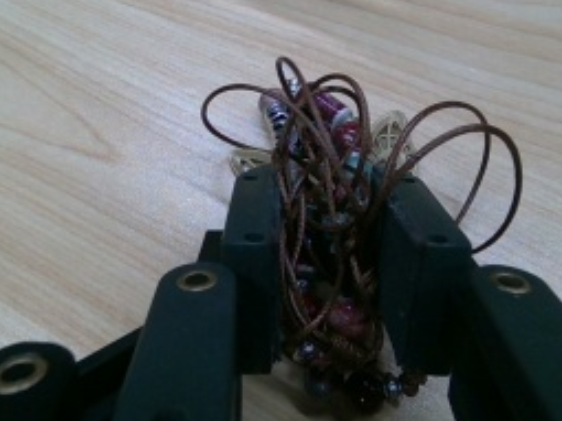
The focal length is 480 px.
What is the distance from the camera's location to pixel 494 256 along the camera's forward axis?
11.3cm

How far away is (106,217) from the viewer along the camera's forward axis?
0.117 m

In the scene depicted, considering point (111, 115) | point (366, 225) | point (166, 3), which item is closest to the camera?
point (366, 225)

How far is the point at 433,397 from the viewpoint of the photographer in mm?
93

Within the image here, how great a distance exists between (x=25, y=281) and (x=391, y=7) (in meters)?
0.131

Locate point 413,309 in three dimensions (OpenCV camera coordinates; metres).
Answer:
(0.020, 0.015, 0.073)

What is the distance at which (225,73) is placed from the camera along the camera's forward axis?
13.8cm

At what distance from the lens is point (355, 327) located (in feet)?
0.279

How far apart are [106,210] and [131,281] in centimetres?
2.0

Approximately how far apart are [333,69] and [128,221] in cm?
7.2

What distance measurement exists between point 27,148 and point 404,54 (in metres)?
0.110

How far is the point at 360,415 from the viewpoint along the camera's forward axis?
8.6cm

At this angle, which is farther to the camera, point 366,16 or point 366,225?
point 366,16

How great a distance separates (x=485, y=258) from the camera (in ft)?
0.369

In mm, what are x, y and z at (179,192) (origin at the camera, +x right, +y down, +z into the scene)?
(-25, -4, 120)

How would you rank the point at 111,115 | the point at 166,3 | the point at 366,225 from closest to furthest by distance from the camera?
the point at 366,225 < the point at 111,115 < the point at 166,3

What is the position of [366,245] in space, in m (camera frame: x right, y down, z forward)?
(0.016, 0.007, 0.090)

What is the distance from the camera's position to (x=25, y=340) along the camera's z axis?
0.104m

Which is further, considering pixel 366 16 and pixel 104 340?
pixel 366 16

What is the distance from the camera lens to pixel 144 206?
4.66 inches

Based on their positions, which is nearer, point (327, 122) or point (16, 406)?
point (16, 406)

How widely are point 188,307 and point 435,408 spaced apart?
0.057m

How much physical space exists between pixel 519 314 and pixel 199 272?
44 millimetres
